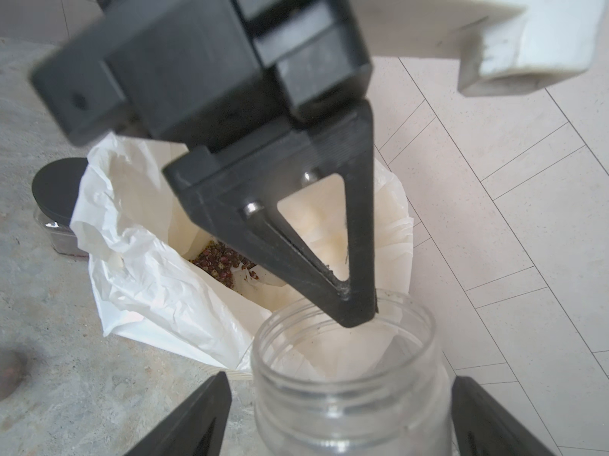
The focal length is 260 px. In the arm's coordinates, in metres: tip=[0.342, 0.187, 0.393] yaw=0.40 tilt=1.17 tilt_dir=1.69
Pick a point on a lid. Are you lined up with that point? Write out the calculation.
Lid: at (56, 182)
Going straight down, the gripper lands at: (186, 424)
Error right in the image ≈ -0.223 m
Error up in the image ≈ 0.209 m
Image right, in the arm's axes = (cos(yaw), sin(yaw)) = (cos(0.40), sin(0.40)) = (0.921, 0.389)
Image up, in the arm's axes = (-sin(yaw), cos(yaw)) = (-0.389, 0.921)
Move = error right × image right + error up × image up = -0.223 × (0.921, 0.389) + 0.209 × (-0.389, 0.921) = (-0.287, 0.106) m
Goal = tip + move = (0.342, 0.187) + (-0.287, 0.106) = (0.055, 0.293) m
Distance to move = √((-0.287)² + 0.106²) = 0.306 m
Lined up (within 0.02 m)? 0.306 ≥ 0.02, so no
